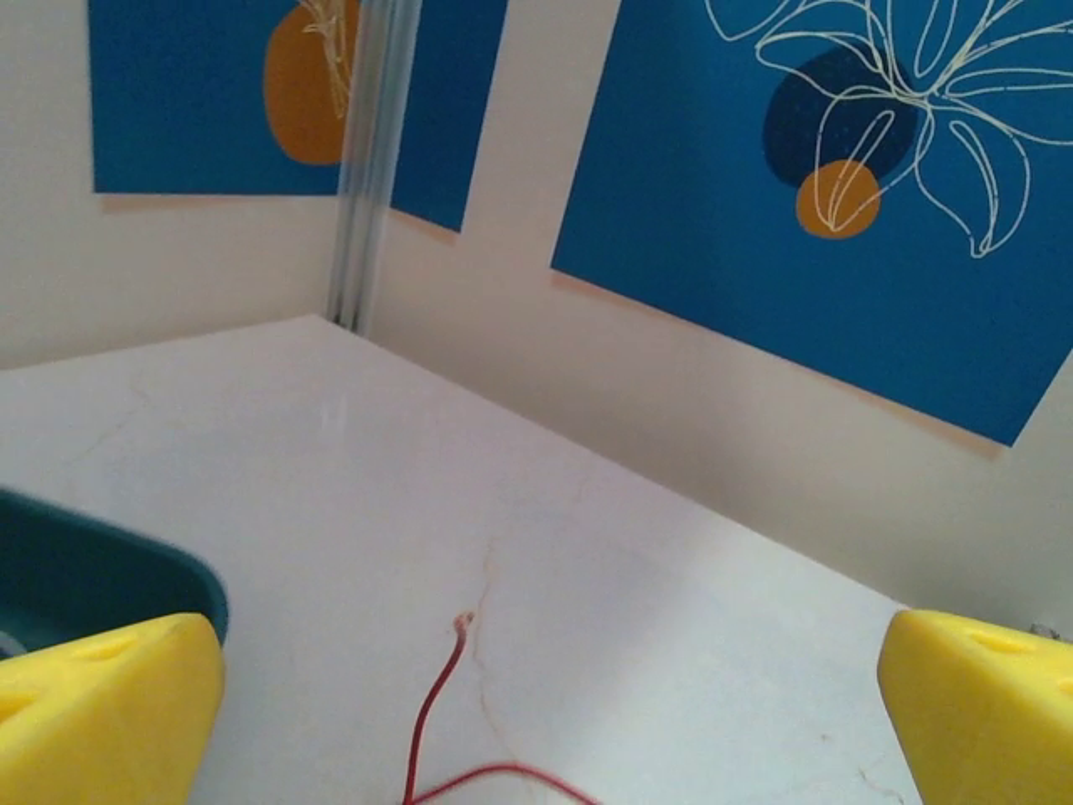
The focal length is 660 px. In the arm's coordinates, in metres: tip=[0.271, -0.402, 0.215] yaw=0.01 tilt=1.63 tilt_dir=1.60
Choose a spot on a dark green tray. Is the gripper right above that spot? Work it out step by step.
Dark green tray: pixel (79, 577)
Going straight down, the gripper lands: below the picture
Offset right in the picture ≈ -0.169 m
Offset up in the picture ≈ 0.159 m
Picture right, in the arm's axes = (cos(yaw), sin(yaw)) = (cos(0.01), sin(0.01)) = (1.000, 0.010)
Picture up, in the arm's axes = (-sin(yaw), cos(yaw)) = (-0.010, 1.000)
Move = offset right × picture right + offset up × picture up = -0.169 × (1.000, 0.010) + 0.159 × (-0.010, 1.000) = (-0.171, 0.157) m
Goal = tip + move = (0.271, -0.402) + (-0.171, 0.157) = (0.100, -0.245) m
Distance to move = √((-0.171)² + 0.157²) = 0.232 m
Lined up (within 0.02 m)? 0.232 ≥ 0.02, so no
